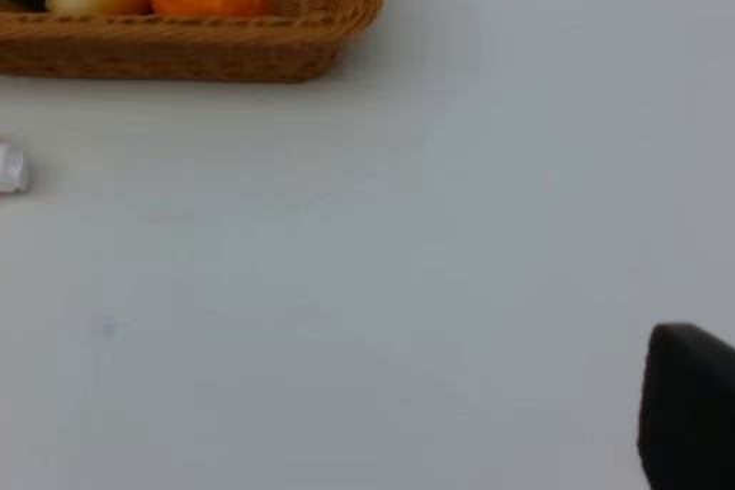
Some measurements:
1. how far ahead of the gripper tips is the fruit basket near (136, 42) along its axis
37.9 centimeters.
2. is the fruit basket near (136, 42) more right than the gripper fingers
No.
